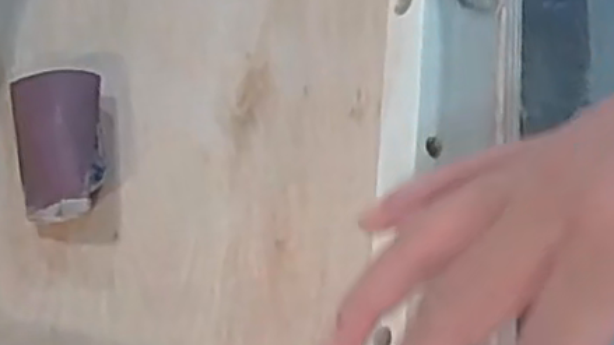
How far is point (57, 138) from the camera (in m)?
0.40
